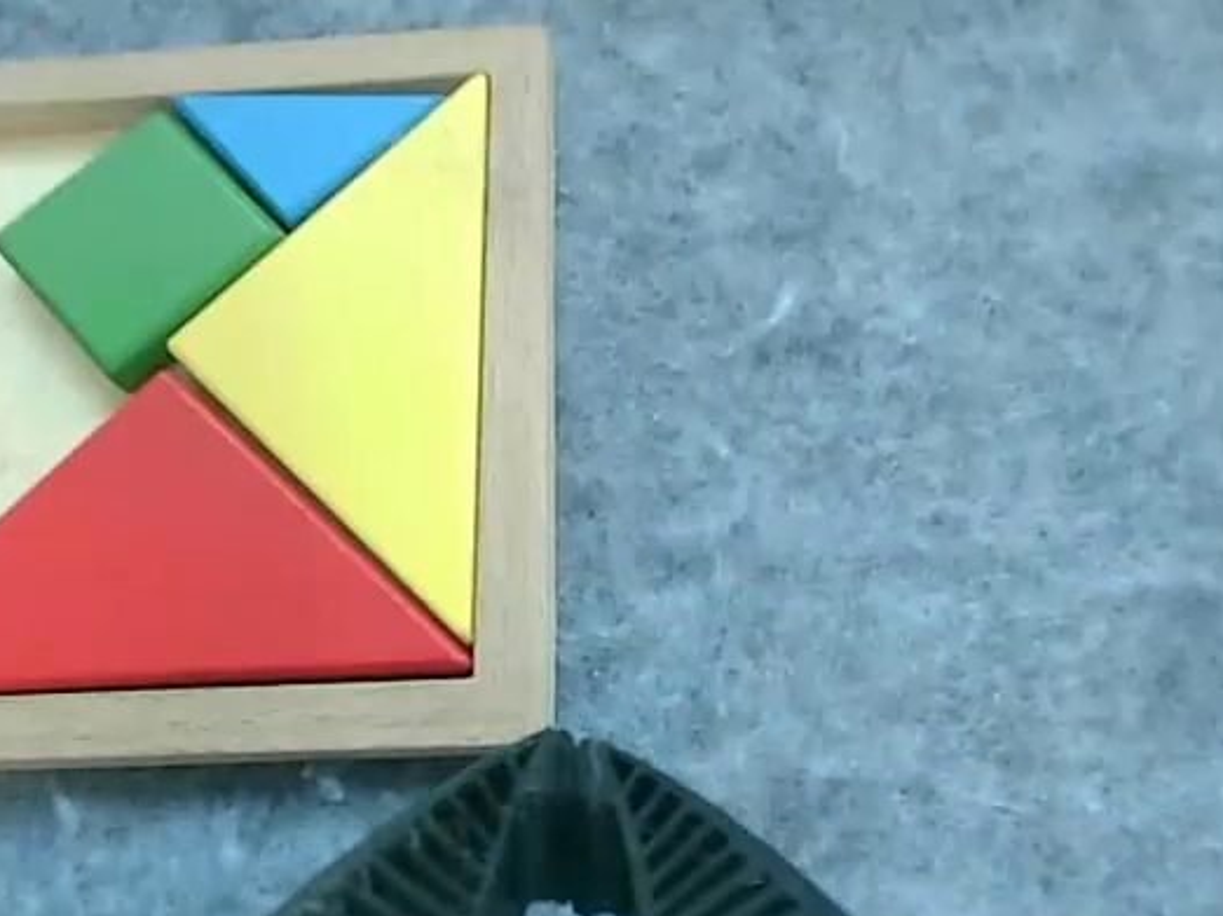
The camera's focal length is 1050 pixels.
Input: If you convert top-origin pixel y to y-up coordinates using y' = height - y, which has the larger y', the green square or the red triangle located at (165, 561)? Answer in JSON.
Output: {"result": "the green square"}
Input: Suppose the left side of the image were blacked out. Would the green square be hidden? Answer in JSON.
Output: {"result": "yes"}
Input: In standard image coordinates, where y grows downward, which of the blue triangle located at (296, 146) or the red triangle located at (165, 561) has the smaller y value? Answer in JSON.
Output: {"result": "the blue triangle"}
